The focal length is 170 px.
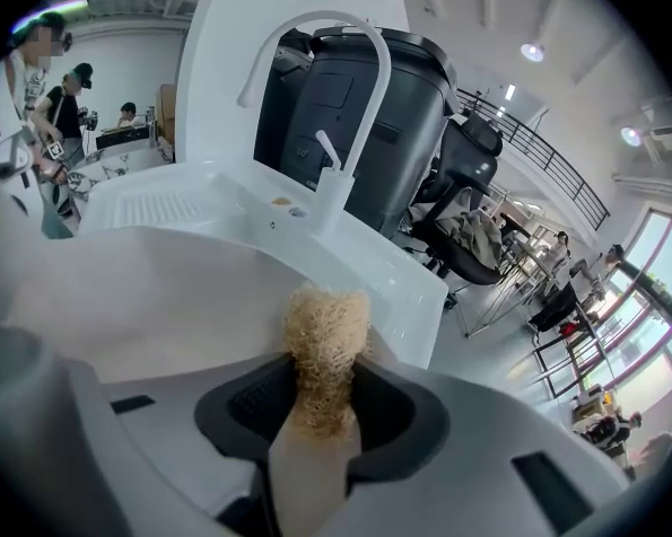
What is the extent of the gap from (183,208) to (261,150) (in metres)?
0.517

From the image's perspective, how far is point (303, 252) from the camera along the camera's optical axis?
1.035 feet

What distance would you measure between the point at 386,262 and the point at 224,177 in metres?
0.482

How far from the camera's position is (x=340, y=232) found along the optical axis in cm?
32.0

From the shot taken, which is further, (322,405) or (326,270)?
(326,270)

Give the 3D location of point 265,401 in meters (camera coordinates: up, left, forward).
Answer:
(-0.062, 0.032, 0.063)

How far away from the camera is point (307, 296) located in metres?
0.098

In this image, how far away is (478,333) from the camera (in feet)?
3.541

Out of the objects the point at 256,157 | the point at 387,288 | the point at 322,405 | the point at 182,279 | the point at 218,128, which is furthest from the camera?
the point at 256,157

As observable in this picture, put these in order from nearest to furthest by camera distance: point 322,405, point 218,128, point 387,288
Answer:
point 322,405 < point 387,288 < point 218,128

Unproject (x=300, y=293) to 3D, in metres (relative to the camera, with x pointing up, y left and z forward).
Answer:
(-0.015, 0.021, 0.100)

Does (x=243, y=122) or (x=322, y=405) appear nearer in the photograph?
(x=322, y=405)

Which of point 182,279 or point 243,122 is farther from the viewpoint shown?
point 243,122

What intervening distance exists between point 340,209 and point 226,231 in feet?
0.891

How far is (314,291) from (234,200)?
1.398 ft

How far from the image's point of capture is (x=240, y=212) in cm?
37.4

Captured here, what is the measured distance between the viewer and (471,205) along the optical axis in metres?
0.868

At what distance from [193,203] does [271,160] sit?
48.1 cm

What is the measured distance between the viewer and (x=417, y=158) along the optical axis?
49.0cm

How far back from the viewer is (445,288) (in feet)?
0.938

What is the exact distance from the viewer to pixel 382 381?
0.066 m

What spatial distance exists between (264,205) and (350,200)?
342 millimetres

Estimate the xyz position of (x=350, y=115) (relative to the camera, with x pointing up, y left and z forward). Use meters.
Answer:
(0.492, -0.053, 0.443)
